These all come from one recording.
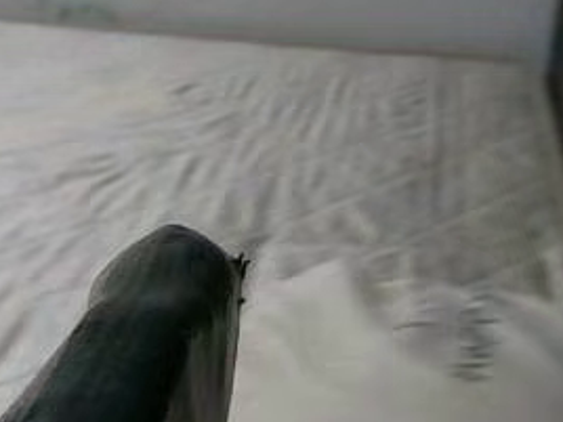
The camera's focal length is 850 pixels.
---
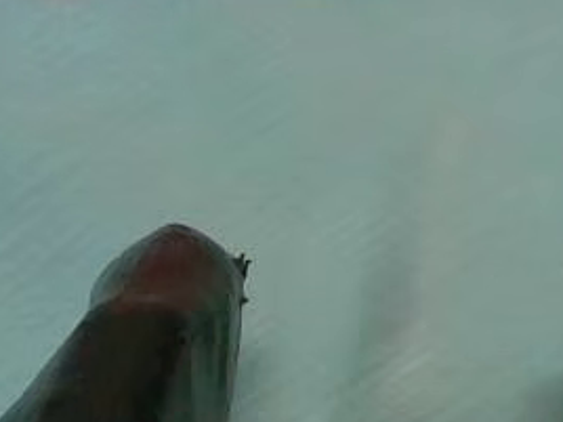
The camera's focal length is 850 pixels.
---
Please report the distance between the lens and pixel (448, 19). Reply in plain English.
That's 16.4 centimetres.
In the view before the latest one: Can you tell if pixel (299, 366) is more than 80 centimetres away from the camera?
nope
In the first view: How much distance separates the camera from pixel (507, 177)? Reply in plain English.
93.4 centimetres.
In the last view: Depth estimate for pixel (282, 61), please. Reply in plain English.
Close to 14.5 centimetres.
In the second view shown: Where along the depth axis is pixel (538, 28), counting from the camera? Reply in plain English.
Its depth is about 16.9 centimetres.
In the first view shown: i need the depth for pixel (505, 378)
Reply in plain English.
The camera is 44.6 centimetres from pixel (505, 378).
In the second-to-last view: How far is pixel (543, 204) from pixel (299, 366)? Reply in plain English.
Somewhere around 48.9 centimetres.
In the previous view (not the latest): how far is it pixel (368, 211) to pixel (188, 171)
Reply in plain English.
About 21.2 centimetres, straight-line.
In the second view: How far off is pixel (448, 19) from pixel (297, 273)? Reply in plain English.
Around 7.1 centimetres.
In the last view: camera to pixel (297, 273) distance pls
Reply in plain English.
Approximately 11.9 centimetres.
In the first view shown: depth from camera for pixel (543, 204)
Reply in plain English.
88.7 centimetres, roughly.
